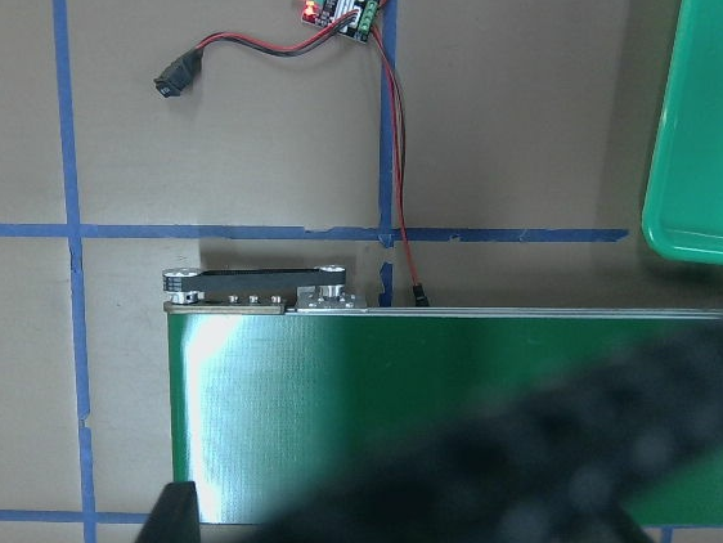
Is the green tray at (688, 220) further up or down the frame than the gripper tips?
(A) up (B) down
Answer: A
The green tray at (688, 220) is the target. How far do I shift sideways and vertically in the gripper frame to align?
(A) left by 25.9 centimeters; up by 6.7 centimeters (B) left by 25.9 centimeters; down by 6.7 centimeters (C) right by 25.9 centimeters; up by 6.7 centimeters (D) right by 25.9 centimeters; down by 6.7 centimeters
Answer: C
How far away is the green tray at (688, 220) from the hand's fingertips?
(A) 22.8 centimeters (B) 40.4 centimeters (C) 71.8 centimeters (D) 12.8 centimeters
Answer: B
